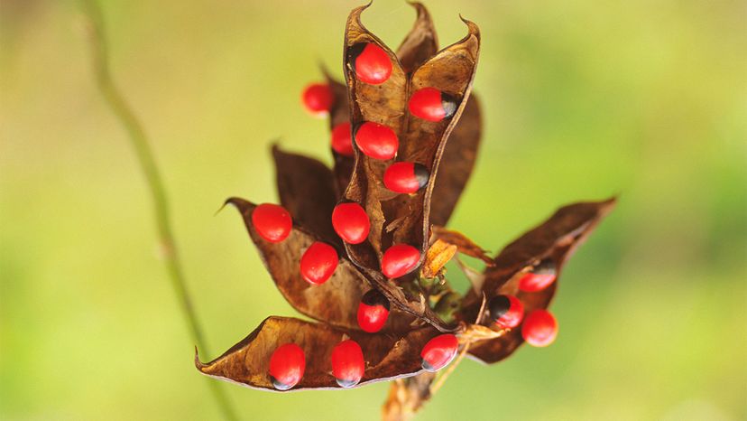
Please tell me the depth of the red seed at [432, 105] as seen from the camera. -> 11.6 centimeters
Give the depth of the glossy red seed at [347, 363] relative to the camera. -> 11.6 centimeters
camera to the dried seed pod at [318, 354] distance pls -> 12.5 centimeters
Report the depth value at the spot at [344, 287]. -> 12.7 centimeters
